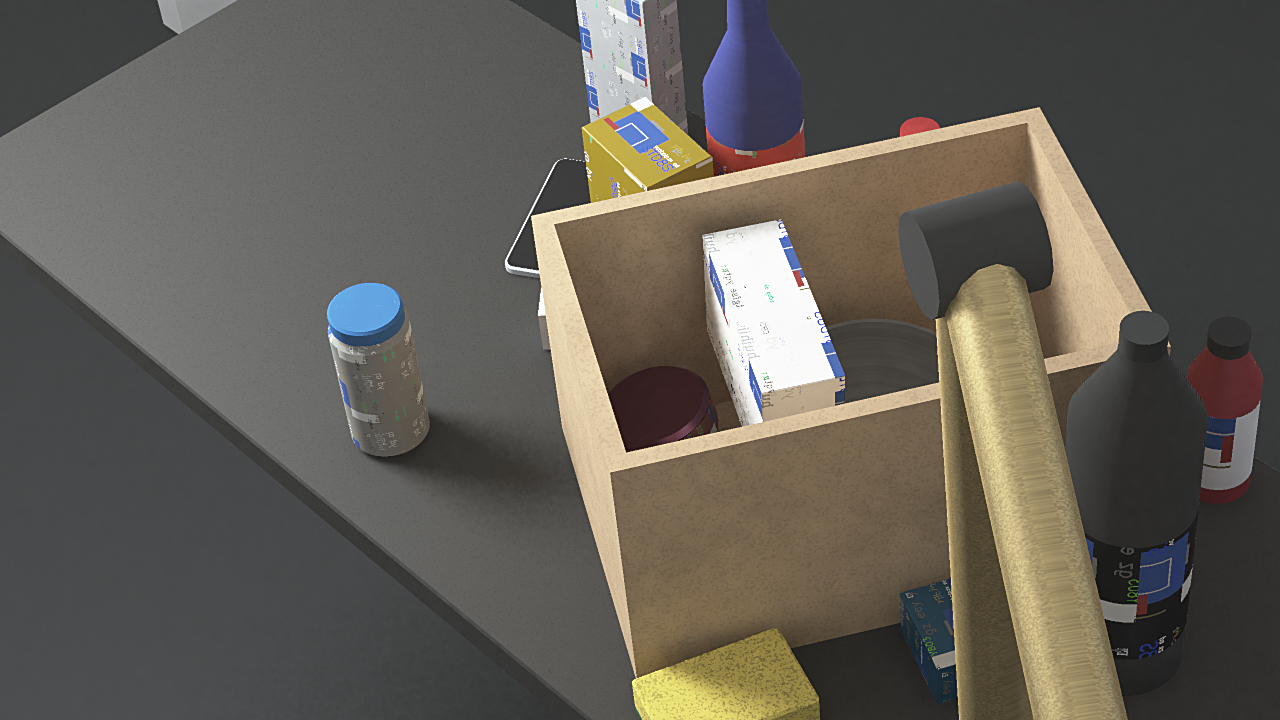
sensor-to-jar near (377, 369) distance: 1.93m
the jar near (377, 369) → the bottle near (1139, 496) length: 0.59m
larger camera distance the box near (767, 326) or pixel (1262, 427): Pixel (1262, 427)
pixel (714, 140) distance from viewpoint: 2.01m
deeper object, pixel (1201, 687) vs pixel (1062, 566): Pixel (1201, 687)
the bottle near (1139, 496) camera distance: 1.64m
pixel (799, 572) z-depth: 1.79m
spatial distance pixel (91, 571) to the box near (767, 326): 1.54m
